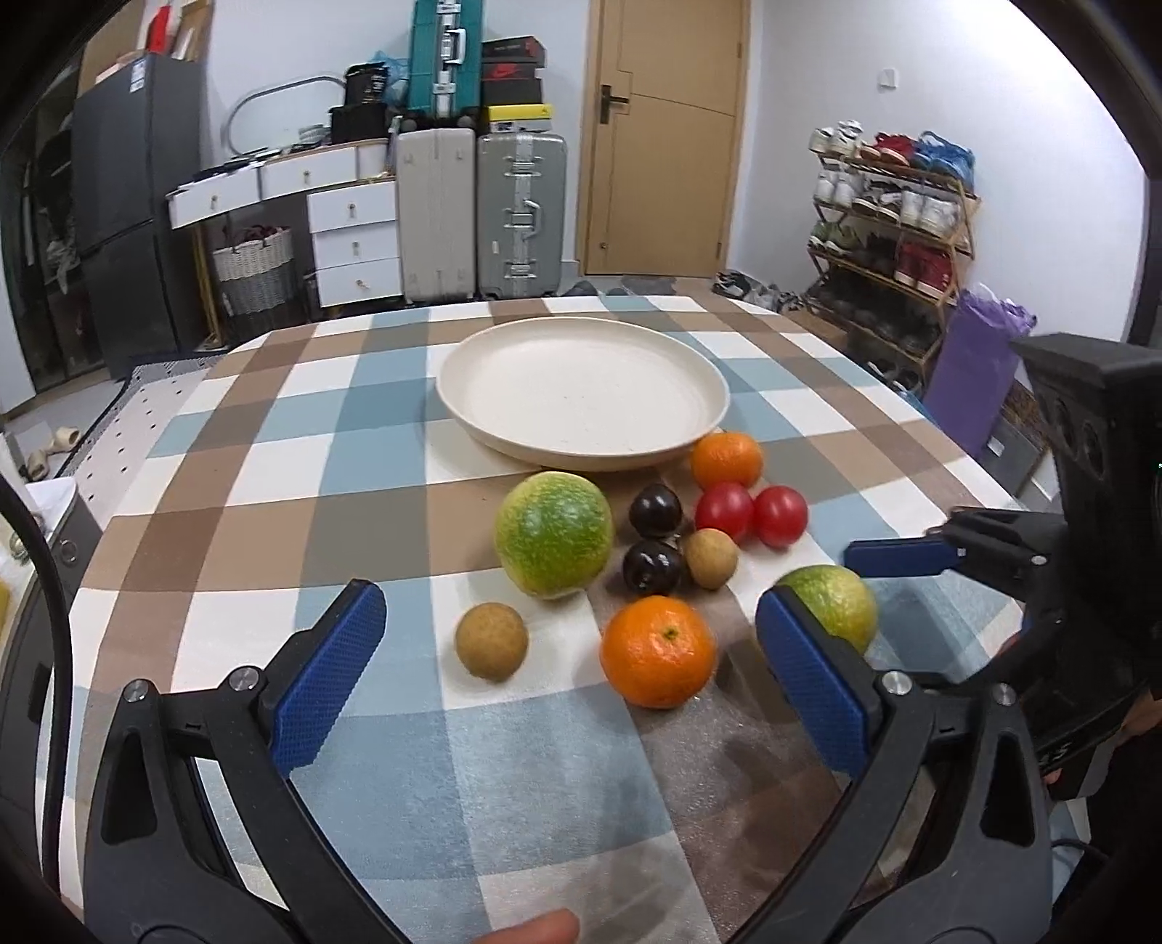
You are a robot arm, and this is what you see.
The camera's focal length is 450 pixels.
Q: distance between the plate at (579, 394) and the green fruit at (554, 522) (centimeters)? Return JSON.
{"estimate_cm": 17.6}

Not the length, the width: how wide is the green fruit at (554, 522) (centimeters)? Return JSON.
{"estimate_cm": 4.8}

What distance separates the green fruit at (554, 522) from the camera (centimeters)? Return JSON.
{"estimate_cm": 16.9}

